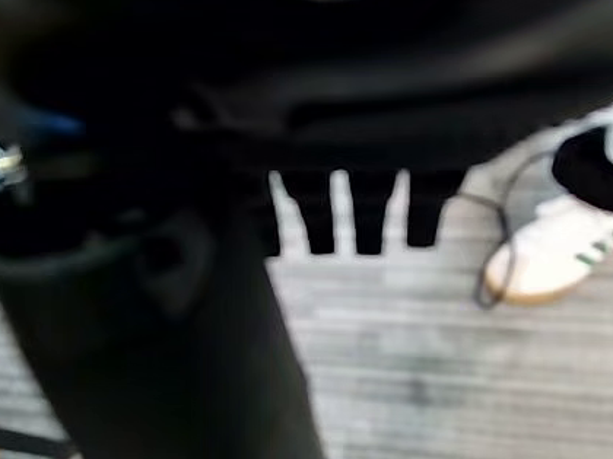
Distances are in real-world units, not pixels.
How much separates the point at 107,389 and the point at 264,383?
27mm

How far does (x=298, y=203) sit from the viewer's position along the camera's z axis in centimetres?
10.8

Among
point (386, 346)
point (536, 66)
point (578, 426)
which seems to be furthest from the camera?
point (386, 346)

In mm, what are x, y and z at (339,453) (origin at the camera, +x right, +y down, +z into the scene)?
(38, 271, 512)

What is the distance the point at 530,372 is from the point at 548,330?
2.37 inches

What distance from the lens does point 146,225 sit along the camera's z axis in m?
0.064

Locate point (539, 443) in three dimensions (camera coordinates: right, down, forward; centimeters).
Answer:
(26.1, 24.3, 45.4)

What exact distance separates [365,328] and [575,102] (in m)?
0.552

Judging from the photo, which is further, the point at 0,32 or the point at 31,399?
the point at 31,399

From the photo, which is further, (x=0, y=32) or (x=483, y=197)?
(x=483, y=197)

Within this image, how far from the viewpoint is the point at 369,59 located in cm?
5.3

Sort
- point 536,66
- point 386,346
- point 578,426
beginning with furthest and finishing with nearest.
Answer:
point 386,346, point 578,426, point 536,66

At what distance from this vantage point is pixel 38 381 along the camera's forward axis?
71 millimetres

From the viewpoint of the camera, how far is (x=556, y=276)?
1.781 feet

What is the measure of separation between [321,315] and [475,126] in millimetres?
570

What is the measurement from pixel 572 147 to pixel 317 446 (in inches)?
23.95

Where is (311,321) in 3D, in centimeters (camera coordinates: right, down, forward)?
(0.6, 13.0, 61.3)

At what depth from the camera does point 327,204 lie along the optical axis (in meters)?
0.109

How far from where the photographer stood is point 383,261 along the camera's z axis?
0.632 m

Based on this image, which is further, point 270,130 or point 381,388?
point 381,388

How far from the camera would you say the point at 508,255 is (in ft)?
1.891

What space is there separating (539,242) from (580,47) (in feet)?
1.960

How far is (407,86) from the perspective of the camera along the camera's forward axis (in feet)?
0.181
